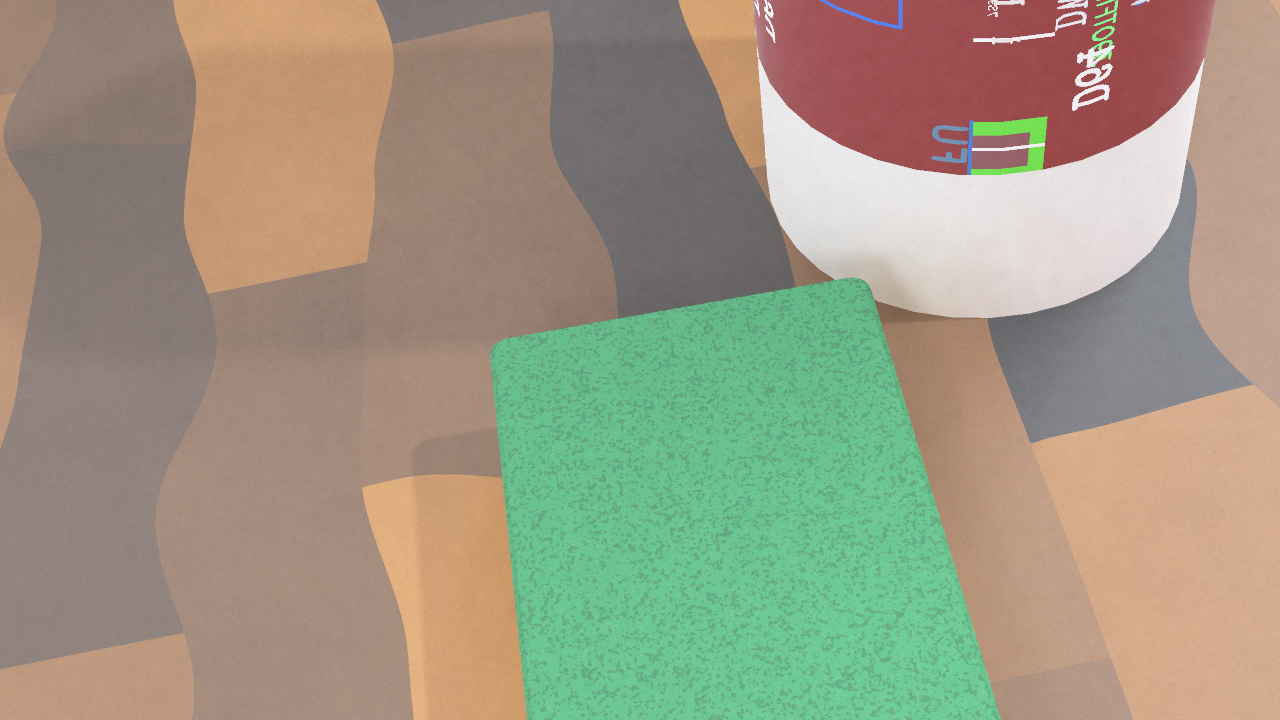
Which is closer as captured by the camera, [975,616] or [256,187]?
[975,616]

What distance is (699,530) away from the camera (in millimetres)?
284

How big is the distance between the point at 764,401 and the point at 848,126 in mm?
56

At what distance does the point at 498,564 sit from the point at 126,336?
106mm

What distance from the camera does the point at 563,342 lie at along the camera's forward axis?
313mm

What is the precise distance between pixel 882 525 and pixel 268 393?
0.454 feet

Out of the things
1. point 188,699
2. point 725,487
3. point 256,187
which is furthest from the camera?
point 256,187

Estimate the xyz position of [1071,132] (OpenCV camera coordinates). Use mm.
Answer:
(77, -41, 307)

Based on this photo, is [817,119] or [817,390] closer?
[817,390]

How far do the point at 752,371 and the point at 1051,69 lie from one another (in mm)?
73

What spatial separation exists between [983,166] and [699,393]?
0.220 ft

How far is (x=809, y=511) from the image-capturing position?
28.4 centimetres

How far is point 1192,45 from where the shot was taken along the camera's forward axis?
31.2 cm

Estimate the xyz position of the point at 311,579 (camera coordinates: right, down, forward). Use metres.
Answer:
(-0.062, 0.041, 0.322)

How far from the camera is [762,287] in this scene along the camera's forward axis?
0.356 m

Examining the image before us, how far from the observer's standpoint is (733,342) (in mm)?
309

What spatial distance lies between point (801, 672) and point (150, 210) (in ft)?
0.670

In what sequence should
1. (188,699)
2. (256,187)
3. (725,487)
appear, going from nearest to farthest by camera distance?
(725,487) → (188,699) → (256,187)

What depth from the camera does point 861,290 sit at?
0.313m

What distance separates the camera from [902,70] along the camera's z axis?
300 mm

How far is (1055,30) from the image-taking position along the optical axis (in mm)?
288

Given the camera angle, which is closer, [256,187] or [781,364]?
[781,364]

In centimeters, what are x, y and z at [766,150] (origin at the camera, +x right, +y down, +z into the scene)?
(2.7, -4.4, 36.3)
